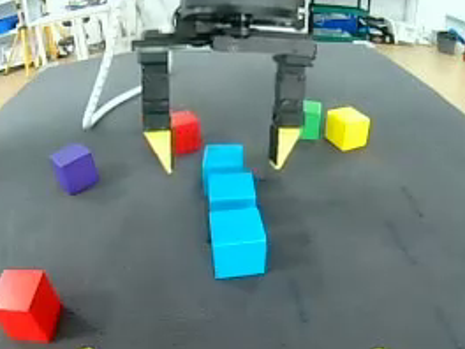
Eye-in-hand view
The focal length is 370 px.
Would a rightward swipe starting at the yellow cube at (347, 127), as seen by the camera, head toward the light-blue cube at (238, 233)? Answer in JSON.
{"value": "no"}
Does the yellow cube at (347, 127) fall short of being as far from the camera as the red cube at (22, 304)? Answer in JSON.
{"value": "no"}
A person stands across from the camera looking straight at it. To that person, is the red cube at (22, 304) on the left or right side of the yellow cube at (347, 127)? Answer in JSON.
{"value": "right"}
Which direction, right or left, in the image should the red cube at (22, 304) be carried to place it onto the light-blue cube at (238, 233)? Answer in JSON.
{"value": "right"}
